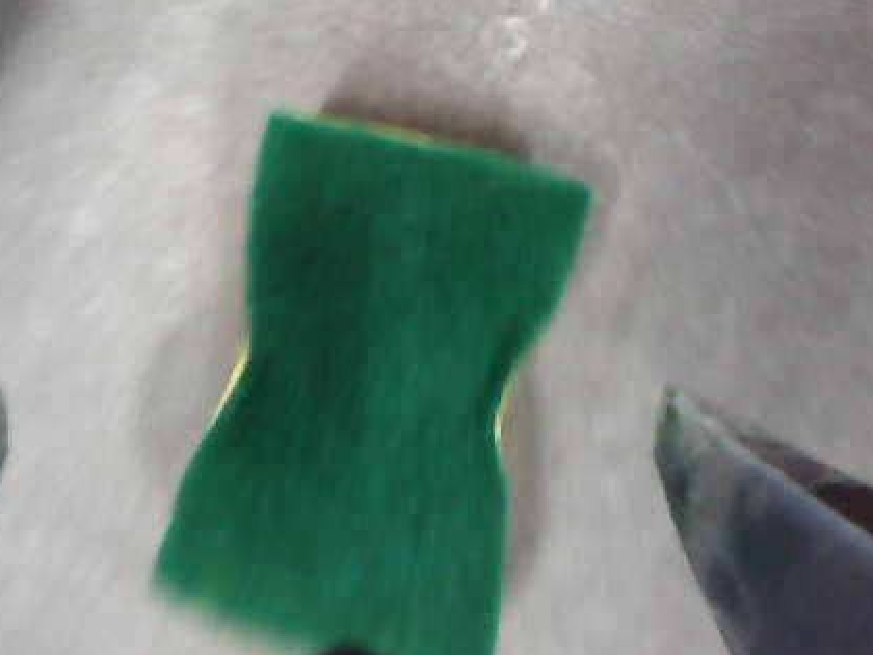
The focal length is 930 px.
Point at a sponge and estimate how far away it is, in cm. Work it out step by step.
Pixel: (381, 398)
Opposite edges: (316, 649), (430, 142)
Size in pixels = √((430 - 316)² + (649 - 142)²) = 520 px
Actual size ≈ 10.0 cm
Depth = focal length · actual size / size in pixels = 930 · 10.0 / 520 = 17.9 cm
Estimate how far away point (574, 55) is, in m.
0.22
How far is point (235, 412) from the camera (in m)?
0.19
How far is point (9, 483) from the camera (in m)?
0.21
